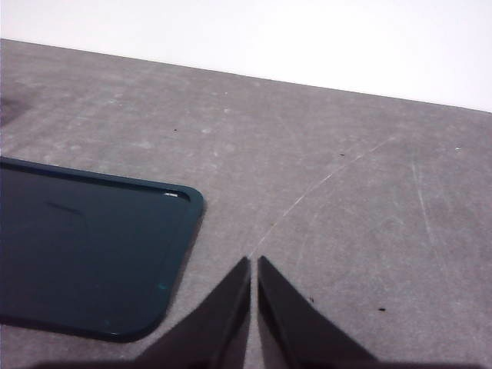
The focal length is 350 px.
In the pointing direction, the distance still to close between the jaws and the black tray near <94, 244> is 5.2 inches.
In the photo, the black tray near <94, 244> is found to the left of the gripper.
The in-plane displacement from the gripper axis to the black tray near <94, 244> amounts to 4.9 inches left and 2.8 inches down.
